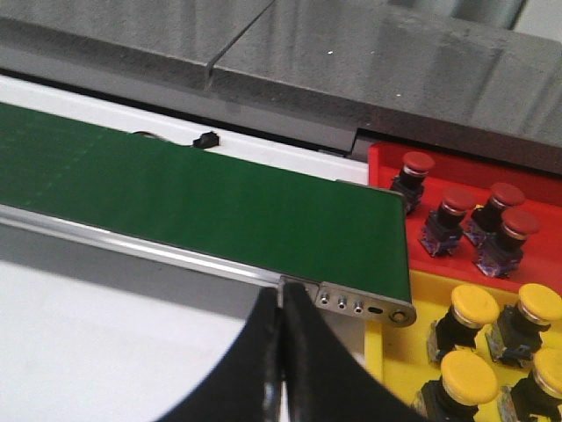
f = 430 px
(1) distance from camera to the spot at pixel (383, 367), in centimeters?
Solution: 37.9 cm.
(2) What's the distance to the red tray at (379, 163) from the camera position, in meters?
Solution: 0.637 m.
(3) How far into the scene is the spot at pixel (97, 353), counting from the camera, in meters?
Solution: 0.354 m.
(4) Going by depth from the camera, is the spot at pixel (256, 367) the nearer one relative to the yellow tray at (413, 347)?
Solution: Yes.
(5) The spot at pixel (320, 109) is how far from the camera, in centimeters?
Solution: 60.3 cm.
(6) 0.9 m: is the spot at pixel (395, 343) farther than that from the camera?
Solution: No.
